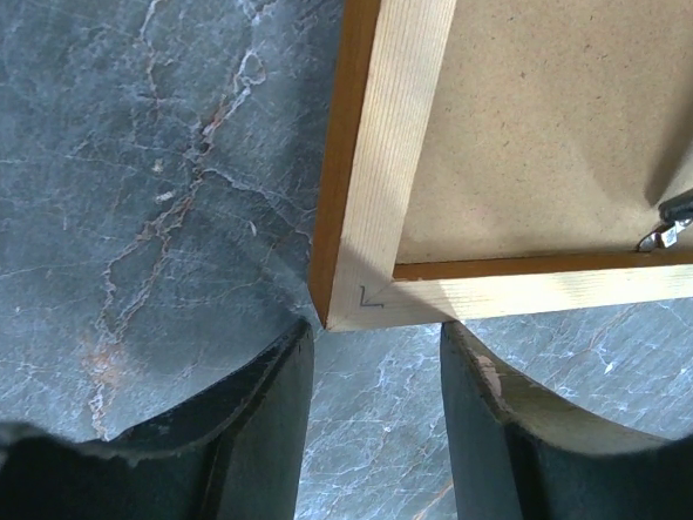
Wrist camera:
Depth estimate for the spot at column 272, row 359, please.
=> 107 mm
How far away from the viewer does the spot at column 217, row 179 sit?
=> 117 mm
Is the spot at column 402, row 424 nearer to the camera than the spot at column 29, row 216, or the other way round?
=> the spot at column 29, row 216
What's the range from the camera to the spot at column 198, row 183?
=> 116 mm
